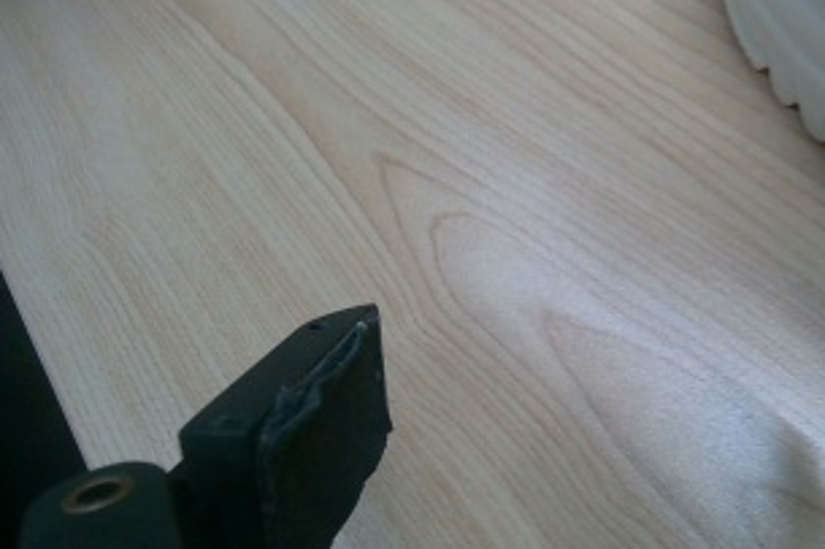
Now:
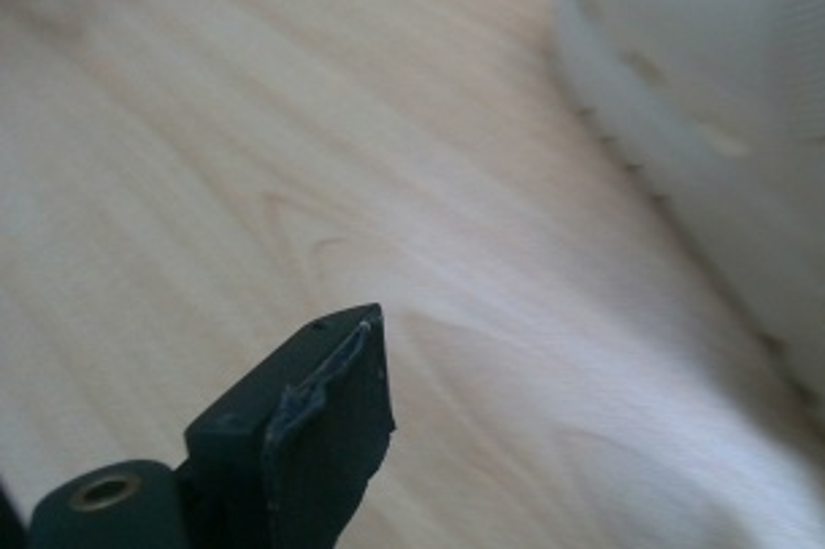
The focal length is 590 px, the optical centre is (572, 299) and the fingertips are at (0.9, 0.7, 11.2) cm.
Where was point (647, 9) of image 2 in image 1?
out of view
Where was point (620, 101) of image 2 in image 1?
[819, 60]
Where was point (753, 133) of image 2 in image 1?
out of view
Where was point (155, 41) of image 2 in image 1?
out of view
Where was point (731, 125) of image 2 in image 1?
out of view
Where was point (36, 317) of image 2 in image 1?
[132, 284]
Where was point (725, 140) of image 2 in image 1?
out of view
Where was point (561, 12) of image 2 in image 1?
out of view
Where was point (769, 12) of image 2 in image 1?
out of view
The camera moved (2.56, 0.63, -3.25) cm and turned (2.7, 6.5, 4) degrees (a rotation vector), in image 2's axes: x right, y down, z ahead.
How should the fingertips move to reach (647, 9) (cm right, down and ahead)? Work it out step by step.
In image 1: out of view, so can't triangulate
Estimated depth: about 16.1 cm
Right of the camera = (x - centre x) * depth / focal length = (647 - 572) * 16.1 / 590 = 2.0 cm
Down from the camera = (y - centre y) * depth / focal length = (9 - 299) * 16.1 / 590 = -7.9 cm
Offset = (right, down, depth) - fingertips = (2.0, -7.9, 16.1) - (0.9, 0.7, 11.2) = (1.1, -8.6, 4.9) cm
Would closing now pinch that exact spot? no
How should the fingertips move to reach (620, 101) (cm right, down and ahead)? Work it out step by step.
In image 1: (819, 60)
Lens distortion: small
With the camera's turn undone = (819, 60) rotated by (-2.7, -6.5, -4) degrees = (725, 87)
Shift in x = 725 - 620 = 105 px
Pixels from centre = 725 - 572 = 153 px
Depth = (focal length * move right - pixels from centre * move ahead) / shift = (590 * 2.56 - 153 * (-3.25)) / 105 = (1510.4 - (-497.25)) / 105 = 2007.65 / 105 = 19.1 cm
Right of the camera = (x - centre x) * depth / focal length = (620 - 572) * 19.1 / 590 = 1.6 cm
Down from the camera = (y - centre y) * depth / focal length = (101 - 299) * 19.1 / 590 = -6.4 cm
Offset = (right, down, depth) - fingertips = (1.6, -6.4, 19.1) - (0.9, 0.7, 11.2) = (0.7, -7.1, 7.9) cm
Would closing now pinch that exact spot? no
